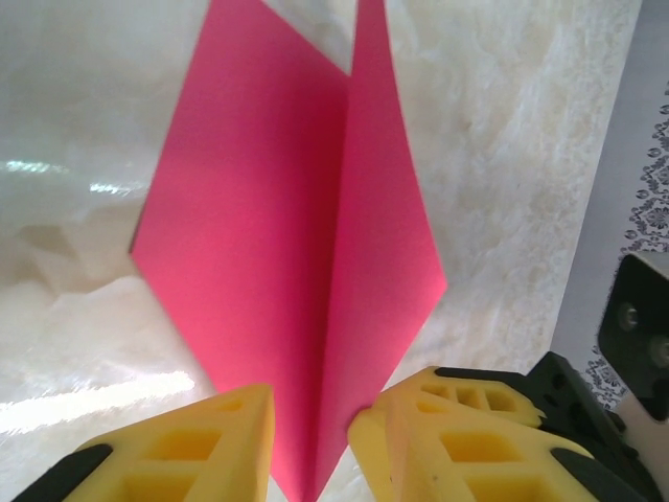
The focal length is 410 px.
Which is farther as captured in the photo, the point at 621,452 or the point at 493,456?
the point at 621,452

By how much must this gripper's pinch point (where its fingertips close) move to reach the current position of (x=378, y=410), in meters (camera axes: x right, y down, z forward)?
(0.015, 0.013, 0.031)

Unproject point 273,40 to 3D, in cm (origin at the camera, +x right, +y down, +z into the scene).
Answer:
(-1.9, -7.7, 14.6)

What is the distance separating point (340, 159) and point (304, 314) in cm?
7.1

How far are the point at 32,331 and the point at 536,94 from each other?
36.8cm

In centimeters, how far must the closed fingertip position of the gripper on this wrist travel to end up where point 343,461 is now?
17.6

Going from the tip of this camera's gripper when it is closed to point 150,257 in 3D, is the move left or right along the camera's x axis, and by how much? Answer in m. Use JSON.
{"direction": "left", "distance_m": 0.058}

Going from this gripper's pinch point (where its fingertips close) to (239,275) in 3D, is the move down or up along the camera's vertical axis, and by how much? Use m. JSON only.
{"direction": "up", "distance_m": 0.026}

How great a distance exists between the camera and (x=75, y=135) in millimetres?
110

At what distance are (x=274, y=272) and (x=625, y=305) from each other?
12.4 centimetres

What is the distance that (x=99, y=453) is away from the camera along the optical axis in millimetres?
61

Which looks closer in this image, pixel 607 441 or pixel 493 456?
pixel 493 456

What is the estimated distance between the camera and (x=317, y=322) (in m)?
0.194

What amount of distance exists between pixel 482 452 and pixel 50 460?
128mm

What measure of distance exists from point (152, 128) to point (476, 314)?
0.297 metres

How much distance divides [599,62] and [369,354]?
47.5cm

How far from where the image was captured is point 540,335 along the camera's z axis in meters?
0.523

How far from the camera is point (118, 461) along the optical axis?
6.0cm

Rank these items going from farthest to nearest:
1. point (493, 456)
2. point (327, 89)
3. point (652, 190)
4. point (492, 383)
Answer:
point (652, 190)
point (327, 89)
point (492, 383)
point (493, 456)

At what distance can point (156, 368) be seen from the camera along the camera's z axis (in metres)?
0.144

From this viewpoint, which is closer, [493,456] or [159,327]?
[493,456]

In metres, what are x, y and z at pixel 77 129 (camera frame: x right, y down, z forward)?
(-0.068, -0.034, 0.110)

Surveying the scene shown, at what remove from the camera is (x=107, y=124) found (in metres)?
0.115

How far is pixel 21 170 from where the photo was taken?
0.340 feet

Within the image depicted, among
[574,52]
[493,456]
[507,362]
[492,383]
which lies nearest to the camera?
[493,456]

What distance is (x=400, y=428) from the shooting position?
0.258 feet

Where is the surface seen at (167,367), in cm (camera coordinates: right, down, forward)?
(-5.7, 4.1, 14.7)
